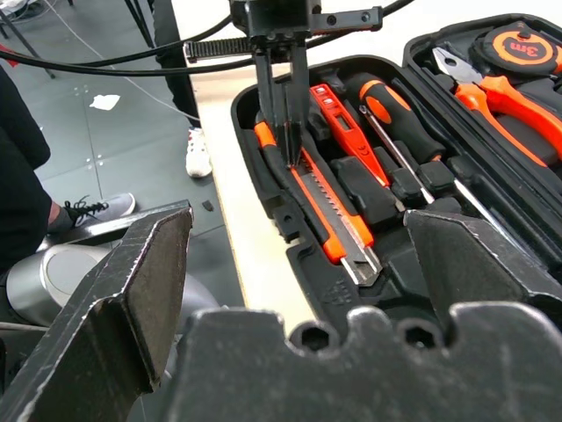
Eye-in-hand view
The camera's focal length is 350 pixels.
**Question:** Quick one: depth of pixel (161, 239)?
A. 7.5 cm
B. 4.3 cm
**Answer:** A

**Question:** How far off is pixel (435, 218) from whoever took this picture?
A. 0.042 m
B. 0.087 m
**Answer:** B

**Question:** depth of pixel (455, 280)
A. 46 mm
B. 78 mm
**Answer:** B

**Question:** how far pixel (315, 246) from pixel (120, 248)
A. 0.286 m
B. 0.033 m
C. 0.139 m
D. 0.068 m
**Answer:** C

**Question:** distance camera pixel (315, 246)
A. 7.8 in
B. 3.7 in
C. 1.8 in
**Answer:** A

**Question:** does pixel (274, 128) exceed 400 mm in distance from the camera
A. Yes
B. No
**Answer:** B

